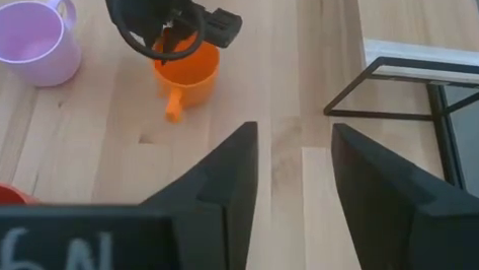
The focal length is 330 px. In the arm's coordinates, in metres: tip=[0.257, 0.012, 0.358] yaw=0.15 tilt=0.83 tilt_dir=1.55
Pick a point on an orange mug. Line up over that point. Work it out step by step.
Orange mug: pixel (187, 72)
Going straight down, the gripper lands at: (226, 223)
Error right in the picture ≈ -0.068 m
Error up in the picture ≈ 0.193 m
Picture right, in the arm's axes = (cos(yaw), sin(yaw)) = (cos(0.15), sin(0.15)) = (0.989, 0.149)
Picture up, in the arm's axes = (-sin(yaw), cos(yaw)) = (-0.149, 0.989)
Move = error right × picture right + error up × picture up = -0.068 × (0.989, 0.149) + 0.193 × (-0.149, 0.989) = (-0.096, 0.181) m
New position = tip + move = (0.257, 0.012) + (-0.096, 0.181) = (0.161, 0.193) m
Distance to move = √((-0.096)² + 0.181²) = 0.205 m
Lined up to begin with (within 0.02 m)? 0.205 ≥ 0.02, so no
